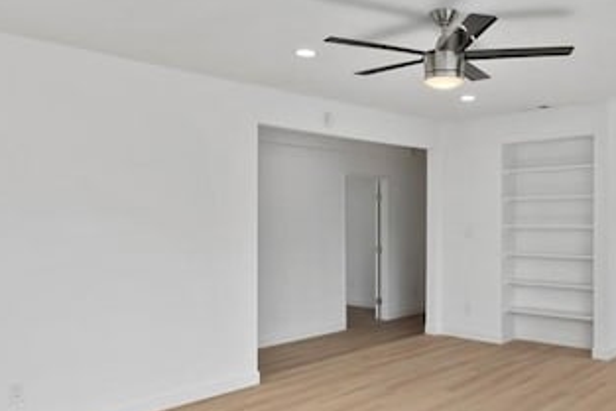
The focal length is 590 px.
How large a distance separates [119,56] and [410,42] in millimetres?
2078

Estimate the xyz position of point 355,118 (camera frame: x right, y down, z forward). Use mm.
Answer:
(504, -874, 6032)

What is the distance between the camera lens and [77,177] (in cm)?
430

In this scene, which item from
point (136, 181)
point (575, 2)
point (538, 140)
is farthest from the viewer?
point (538, 140)

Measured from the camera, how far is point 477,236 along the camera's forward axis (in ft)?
22.1

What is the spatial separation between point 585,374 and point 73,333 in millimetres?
4168

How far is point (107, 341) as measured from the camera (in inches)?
174

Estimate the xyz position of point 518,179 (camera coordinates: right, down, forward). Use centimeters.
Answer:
(249, -30, 670)

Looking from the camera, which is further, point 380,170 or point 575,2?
point 380,170

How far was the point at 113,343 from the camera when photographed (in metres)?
4.45

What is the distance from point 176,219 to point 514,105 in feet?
11.4

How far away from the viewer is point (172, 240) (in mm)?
4761

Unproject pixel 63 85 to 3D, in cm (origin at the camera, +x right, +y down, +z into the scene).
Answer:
(-158, -79, 427)

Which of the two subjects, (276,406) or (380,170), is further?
(380,170)

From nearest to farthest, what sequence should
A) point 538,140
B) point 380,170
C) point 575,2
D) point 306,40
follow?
point 575,2 → point 306,40 → point 538,140 → point 380,170

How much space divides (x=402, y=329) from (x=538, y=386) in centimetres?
285

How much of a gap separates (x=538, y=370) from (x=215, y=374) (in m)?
2.89

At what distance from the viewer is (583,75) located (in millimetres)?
4536

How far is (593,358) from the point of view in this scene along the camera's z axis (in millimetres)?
5523

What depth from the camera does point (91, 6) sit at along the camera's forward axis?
3.47m

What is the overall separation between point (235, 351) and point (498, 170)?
3518 mm

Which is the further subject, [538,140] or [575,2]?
[538,140]

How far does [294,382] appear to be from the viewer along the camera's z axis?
17.2 feet
